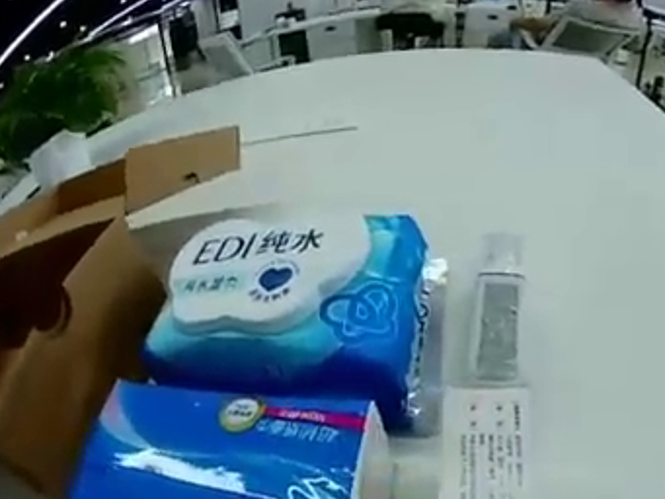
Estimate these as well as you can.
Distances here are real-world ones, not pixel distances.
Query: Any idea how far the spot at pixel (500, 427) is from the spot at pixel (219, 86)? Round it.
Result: 47 inches
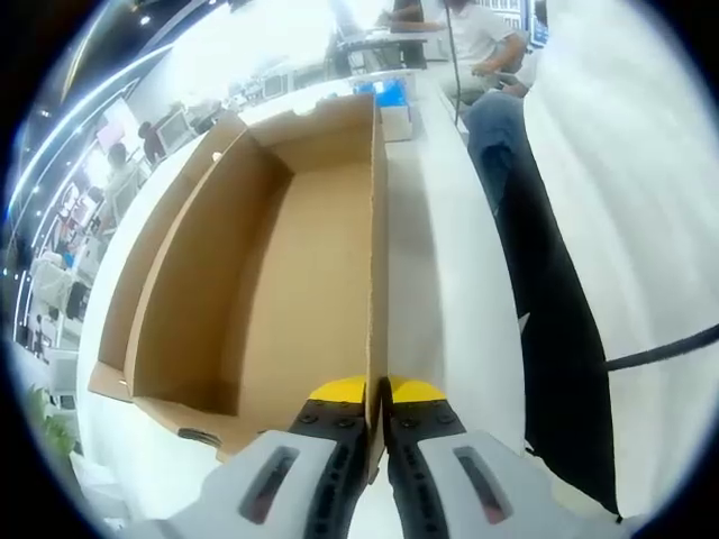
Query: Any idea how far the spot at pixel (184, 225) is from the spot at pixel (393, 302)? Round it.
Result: 7 inches
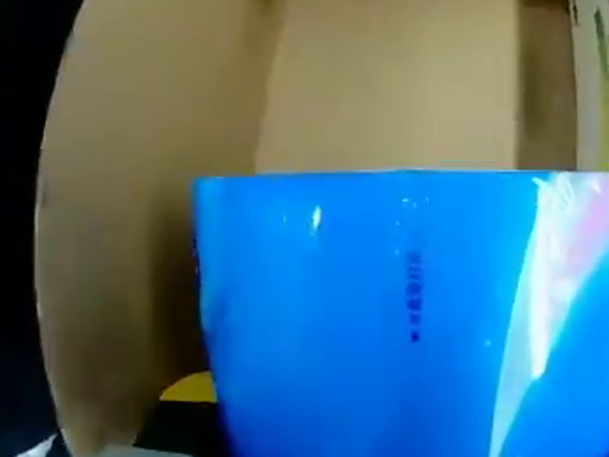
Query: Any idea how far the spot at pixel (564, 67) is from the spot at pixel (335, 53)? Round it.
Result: 3 inches
